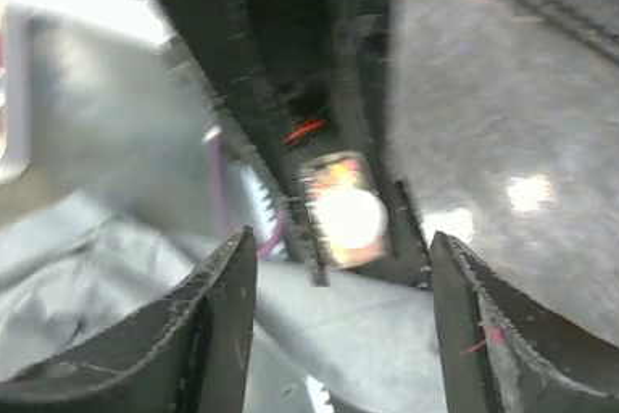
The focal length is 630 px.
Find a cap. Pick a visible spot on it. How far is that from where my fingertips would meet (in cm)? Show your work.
Where the fingertips would meet: pixel (345, 248), depth ≈ 14.9 cm
Cap: pixel (352, 216), depth ≈ 19.3 cm
Forward = object depth - fingertip depth = 19.3 - 14.9 = 4.4 cm
Right of the fingertips ≈ 0.2 cm
Down from the fingertips ≈ -0.3 cm
Straight-line distance = √(forward² + right² + down²) = √(4.4² + 0.2² + (-0.3)²) = 4.4 cm
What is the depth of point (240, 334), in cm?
12.5
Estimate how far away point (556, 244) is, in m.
0.486
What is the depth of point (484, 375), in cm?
9.1
